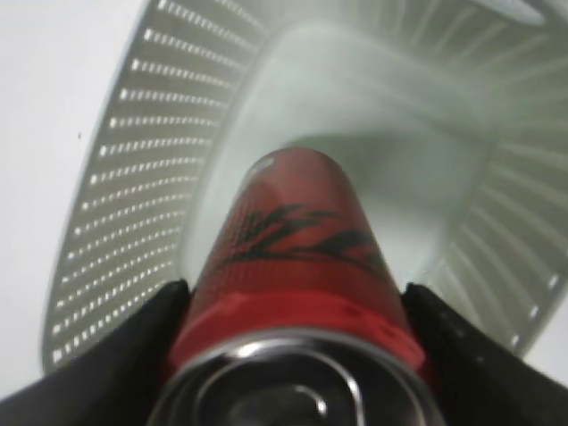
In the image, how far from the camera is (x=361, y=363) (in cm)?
7.7

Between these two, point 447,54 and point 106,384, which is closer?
point 106,384

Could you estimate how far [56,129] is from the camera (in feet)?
0.830

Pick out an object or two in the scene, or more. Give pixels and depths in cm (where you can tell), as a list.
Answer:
- basket wall (124, 195): 18.1 cm
- cola (299, 258)

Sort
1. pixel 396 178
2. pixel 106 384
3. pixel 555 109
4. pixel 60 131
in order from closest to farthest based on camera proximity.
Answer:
pixel 106 384, pixel 555 109, pixel 396 178, pixel 60 131

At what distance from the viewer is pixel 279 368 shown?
0.254 feet

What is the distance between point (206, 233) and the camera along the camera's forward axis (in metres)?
0.247

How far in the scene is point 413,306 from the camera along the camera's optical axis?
0.105 metres

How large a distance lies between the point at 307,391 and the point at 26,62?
0.252m

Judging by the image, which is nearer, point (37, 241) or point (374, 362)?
point (374, 362)

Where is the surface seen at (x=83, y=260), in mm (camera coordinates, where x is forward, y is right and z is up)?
(176, -79, -19)

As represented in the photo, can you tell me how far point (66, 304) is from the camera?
177mm

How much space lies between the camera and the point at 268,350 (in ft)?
0.247

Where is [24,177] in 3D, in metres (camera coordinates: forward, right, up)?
(0.266, -0.155, 0.022)

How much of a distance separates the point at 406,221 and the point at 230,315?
0.159 m

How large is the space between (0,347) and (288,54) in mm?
270

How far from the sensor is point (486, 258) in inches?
7.21

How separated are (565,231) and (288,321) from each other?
11.2cm
